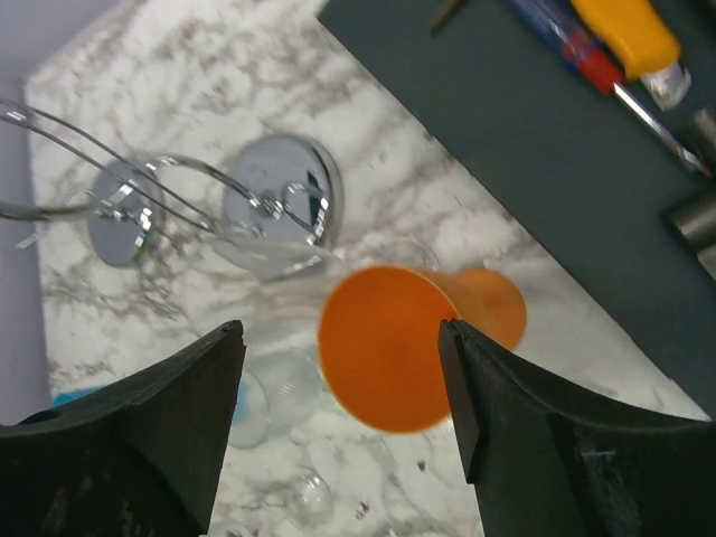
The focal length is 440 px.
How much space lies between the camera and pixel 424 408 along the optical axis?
0.721 feet

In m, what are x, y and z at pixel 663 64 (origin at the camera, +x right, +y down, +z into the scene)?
(0.170, -0.117, 0.243)

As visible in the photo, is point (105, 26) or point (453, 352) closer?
point (453, 352)

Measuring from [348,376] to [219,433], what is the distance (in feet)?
0.40

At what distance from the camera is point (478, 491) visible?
0.11 metres

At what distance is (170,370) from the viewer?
98 millimetres

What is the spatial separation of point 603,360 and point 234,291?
1.208ft

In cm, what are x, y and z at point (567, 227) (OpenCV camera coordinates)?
(13.3, -2.9, 28.2)

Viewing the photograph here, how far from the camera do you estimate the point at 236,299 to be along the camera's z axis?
0.49m

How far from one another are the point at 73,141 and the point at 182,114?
0.26 meters

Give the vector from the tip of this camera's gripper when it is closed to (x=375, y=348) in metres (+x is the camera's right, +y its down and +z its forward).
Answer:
(0.014, 0.023, 0.097)

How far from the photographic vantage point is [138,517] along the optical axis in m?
0.08

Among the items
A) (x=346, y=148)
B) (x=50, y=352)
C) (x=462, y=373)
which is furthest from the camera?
(x=50, y=352)

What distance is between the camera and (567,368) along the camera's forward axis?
325 mm

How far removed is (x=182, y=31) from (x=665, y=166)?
53.6cm

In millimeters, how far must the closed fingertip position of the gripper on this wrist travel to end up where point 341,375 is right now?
97

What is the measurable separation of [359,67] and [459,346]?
35.0cm

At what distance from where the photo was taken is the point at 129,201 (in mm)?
559

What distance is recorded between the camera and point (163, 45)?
0.55 m

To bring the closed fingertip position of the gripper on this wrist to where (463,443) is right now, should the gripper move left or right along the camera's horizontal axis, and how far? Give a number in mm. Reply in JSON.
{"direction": "right", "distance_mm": 35}

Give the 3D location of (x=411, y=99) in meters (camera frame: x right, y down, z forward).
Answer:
(0.038, -0.132, 0.335)

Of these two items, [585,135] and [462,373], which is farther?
[585,135]

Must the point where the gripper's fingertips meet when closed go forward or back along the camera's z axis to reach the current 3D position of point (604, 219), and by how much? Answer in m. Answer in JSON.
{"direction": "forward", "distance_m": 0.122}

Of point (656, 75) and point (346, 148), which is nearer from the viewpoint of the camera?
point (656, 75)

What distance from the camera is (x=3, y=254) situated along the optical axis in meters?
0.72

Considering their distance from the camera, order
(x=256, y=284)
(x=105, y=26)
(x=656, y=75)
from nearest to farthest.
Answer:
(x=656, y=75) → (x=256, y=284) → (x=105, y=26)

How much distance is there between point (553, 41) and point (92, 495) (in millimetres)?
317
